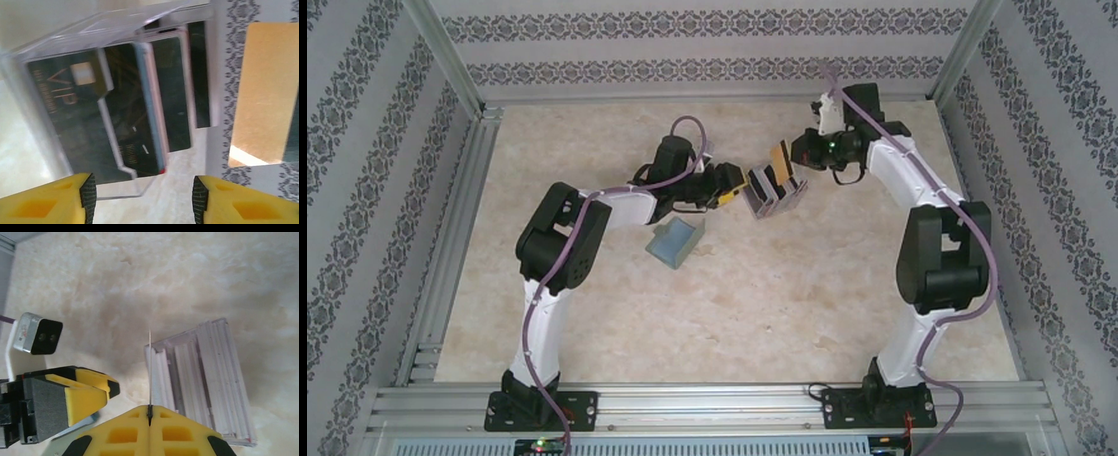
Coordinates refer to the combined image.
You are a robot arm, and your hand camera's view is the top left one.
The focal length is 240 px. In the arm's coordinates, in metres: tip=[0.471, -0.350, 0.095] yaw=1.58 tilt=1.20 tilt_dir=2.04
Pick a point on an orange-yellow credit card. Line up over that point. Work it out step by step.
Orange-yellow credit card: pixel (274, 91)
Spot straight below the gripper: (16, 162)
Gap right in the image: about 0.069 m
Gap up in the image: about 0.038 m
Image right, in the arm's axes = (cos(yaw), sin(yaw)) = (cos(1.58), sin(1.58)) = (-0.009, 1.000)
Image up, in the arm's axes = (-sin(yaw), cos(yaw)) = (-1.000, -0.009)
Move = gap right * image right + gap up * image up = 0.069 * (-0.009, 1.000) + 0.038 * (-1.000, -0.009) = (-0.039, 0.069) m
New position = tip + move = (0.471, -0.350) + (-0.039, 0.069) = (0.432, -0.281) m
Distance to move = sqrt((-0.039)^2 + 0.069^2) = 0.079 m
Lined up to begin with (within 0.02 m)? 0.079 >= 0.02, so no
